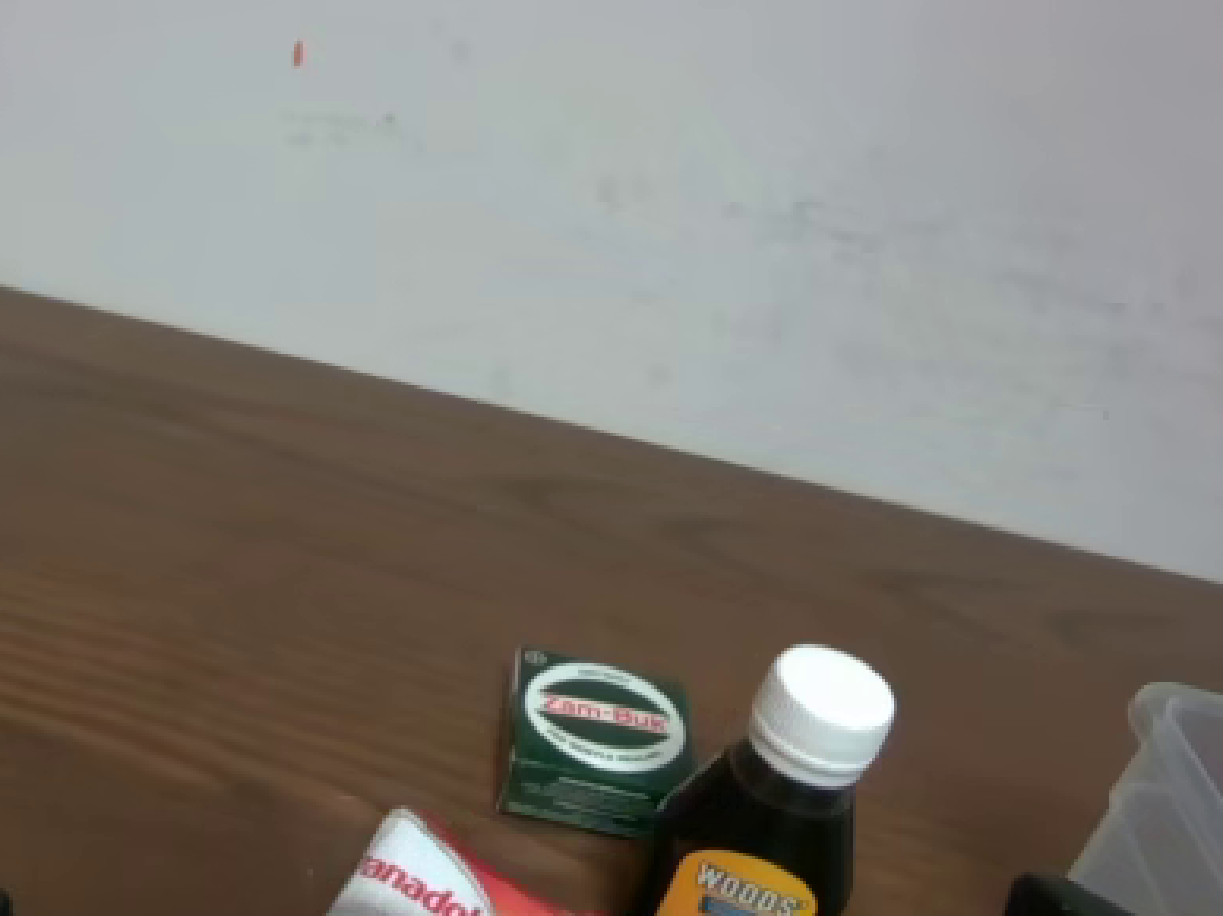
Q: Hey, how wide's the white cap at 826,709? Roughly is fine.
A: 0.03 m
